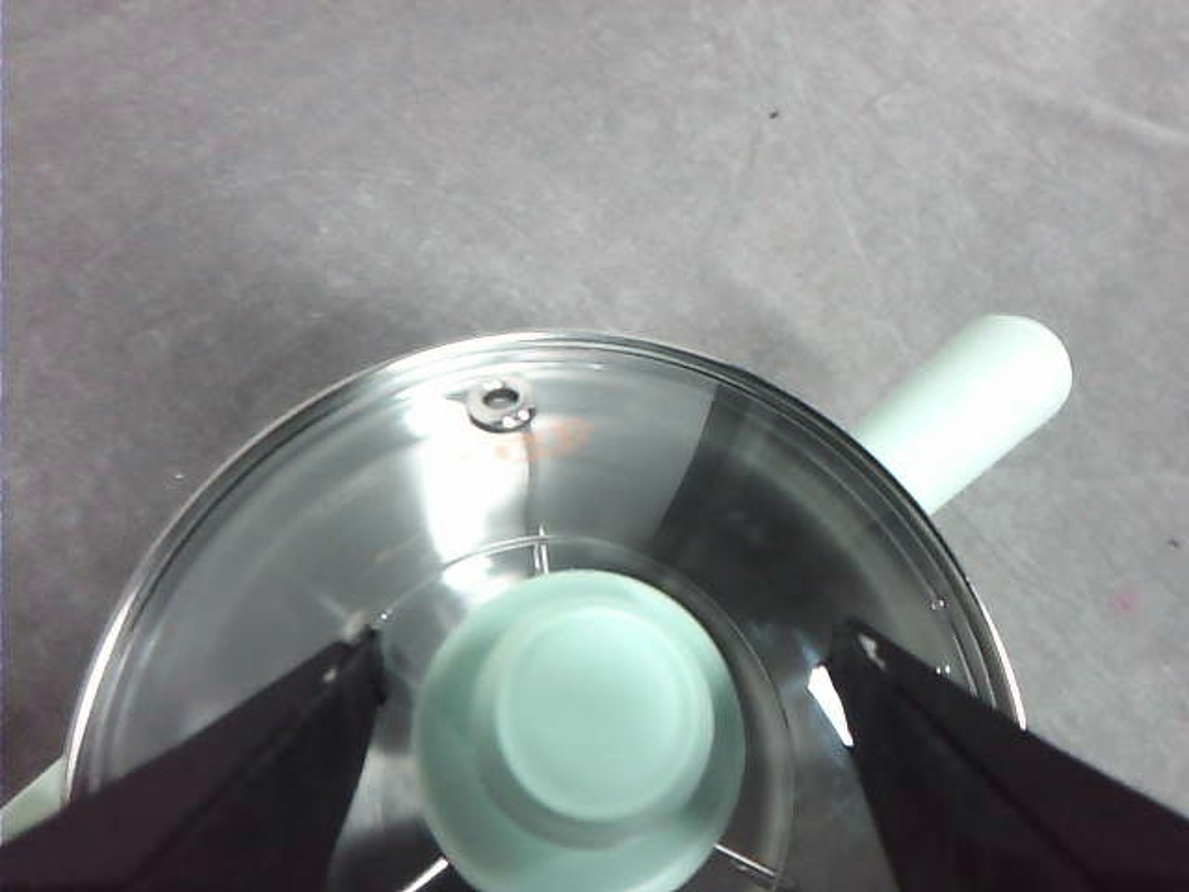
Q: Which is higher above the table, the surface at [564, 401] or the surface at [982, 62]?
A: surface at [564, 401]
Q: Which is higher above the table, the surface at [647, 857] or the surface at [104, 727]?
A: surface at [647, 857]
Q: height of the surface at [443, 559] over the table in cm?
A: 10.9
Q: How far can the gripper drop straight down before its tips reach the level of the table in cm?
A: 17.1
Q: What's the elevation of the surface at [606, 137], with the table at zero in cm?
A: 0.0
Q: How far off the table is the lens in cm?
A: 29.5
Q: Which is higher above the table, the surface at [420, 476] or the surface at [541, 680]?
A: surface at [541, 680]
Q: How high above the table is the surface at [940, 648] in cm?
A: 13.4
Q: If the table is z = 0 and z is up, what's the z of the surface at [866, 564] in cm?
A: 12.9
